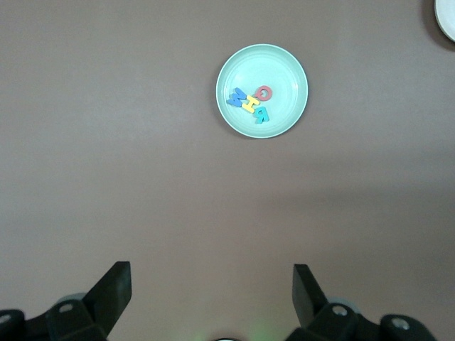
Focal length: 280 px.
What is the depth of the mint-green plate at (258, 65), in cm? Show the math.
Actual size ≈ 19.9 cm
Opposite edges: (261, 44), (261, 138)
Size in pixels = 138 - 44 = 94 px
Depth = focal length * actual size / size in pixels = 280 * 19.9 / 94 = 59.3 cm
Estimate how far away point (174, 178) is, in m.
0.656
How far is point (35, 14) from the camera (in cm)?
60.4
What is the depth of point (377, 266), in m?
0.682
